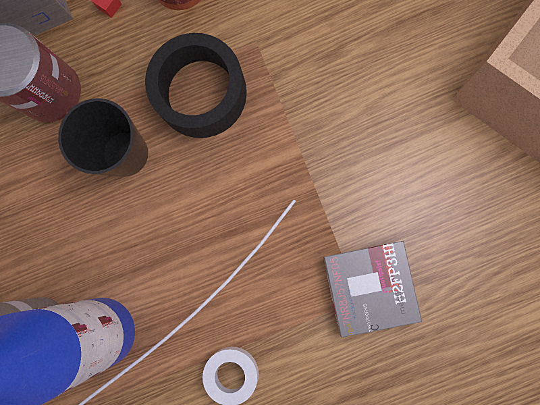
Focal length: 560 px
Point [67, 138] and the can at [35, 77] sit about 2.6 inches from each other.
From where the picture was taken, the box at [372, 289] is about 22.7 inches away.
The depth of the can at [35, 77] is 21.4 inches.
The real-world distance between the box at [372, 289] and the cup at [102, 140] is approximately 13.2 inches.
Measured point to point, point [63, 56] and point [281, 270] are 14.0 inches apart.
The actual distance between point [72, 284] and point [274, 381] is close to 9.7 inches.
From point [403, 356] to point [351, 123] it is 10.2 inches.
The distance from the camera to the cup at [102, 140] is 24.5 inches.
